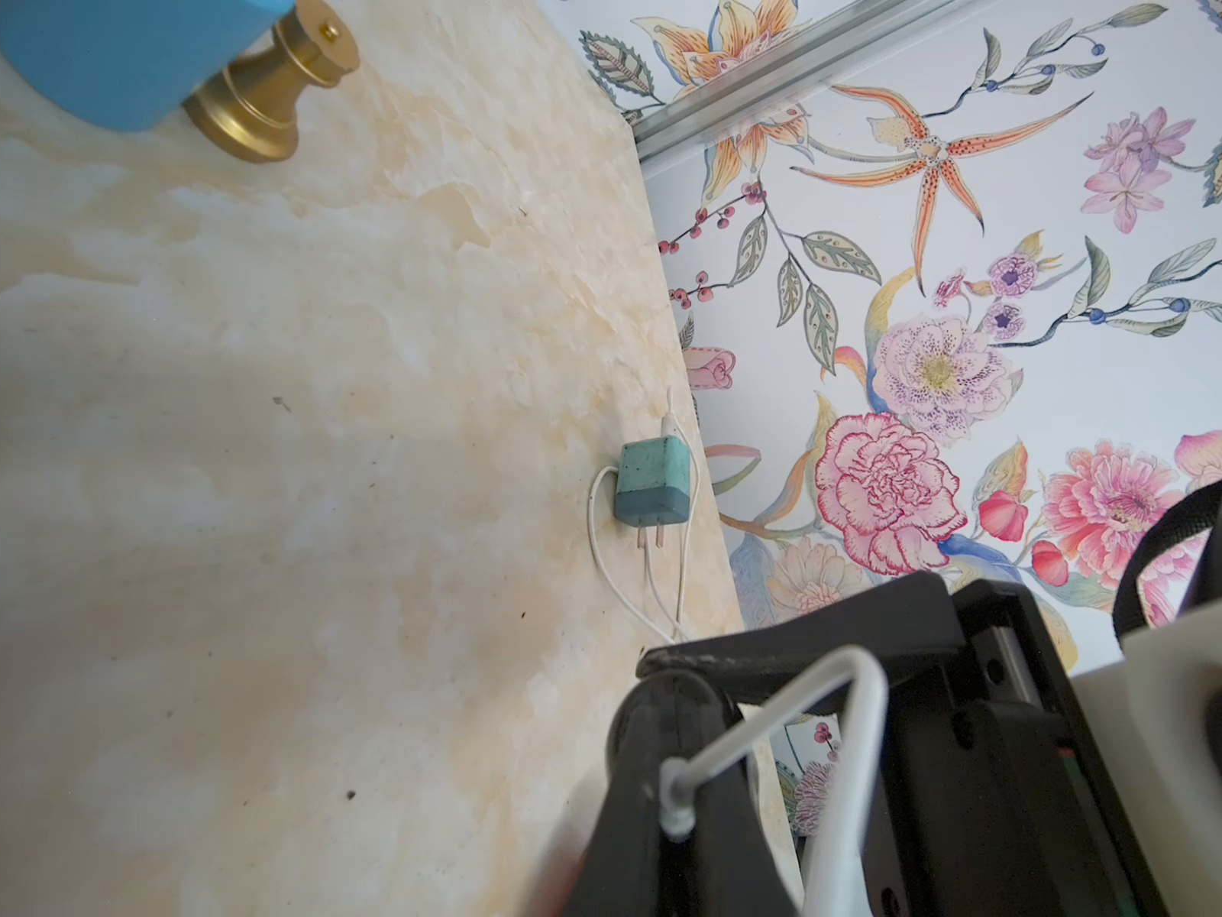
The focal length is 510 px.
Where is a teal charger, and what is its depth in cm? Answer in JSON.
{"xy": [651, 494], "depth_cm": 30.3}
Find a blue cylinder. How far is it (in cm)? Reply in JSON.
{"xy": [112, 59], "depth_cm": 11.2}
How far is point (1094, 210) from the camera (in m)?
0.457
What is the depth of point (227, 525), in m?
0.130
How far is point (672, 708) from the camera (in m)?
0.092
